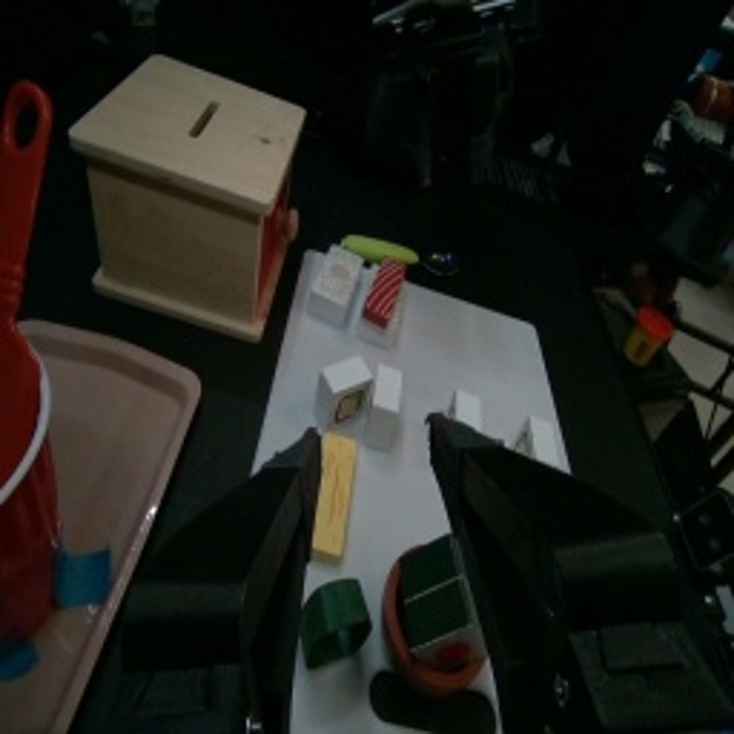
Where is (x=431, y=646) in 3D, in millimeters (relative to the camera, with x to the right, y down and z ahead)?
(34, 110, 238)

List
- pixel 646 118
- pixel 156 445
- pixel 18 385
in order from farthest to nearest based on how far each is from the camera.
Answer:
pixel 646 118 → pixel 156 445 → pixel 18 385

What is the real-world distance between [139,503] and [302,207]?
1.096 feet

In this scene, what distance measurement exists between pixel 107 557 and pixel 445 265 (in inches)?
16.63

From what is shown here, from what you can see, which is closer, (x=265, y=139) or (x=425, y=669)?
(x=425, y=669)

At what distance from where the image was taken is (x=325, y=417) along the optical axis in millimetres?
362

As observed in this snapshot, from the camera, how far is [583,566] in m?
0.07

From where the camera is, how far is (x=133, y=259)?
0.38 meters

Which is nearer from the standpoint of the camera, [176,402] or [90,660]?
[90,660]

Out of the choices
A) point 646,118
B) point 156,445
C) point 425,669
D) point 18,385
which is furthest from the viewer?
point 646,118

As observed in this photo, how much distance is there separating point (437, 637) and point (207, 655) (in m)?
0.19

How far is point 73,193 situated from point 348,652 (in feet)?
1.42

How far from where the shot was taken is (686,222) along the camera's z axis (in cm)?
71.6

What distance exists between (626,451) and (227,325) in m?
0.40

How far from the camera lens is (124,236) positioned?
36.7 centimetres

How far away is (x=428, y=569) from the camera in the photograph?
0.25m

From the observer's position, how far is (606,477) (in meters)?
0.43

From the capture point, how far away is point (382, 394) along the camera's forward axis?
0.36 meters

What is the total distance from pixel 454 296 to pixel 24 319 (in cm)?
41.4

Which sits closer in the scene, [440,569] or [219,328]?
[440,569]

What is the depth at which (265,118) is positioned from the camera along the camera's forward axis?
0.41 meters

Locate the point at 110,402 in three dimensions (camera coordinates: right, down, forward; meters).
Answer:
(-0.194, 0.018, 0.335)

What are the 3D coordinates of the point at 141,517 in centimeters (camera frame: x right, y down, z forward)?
(-14.7, 7.2, 28.9)
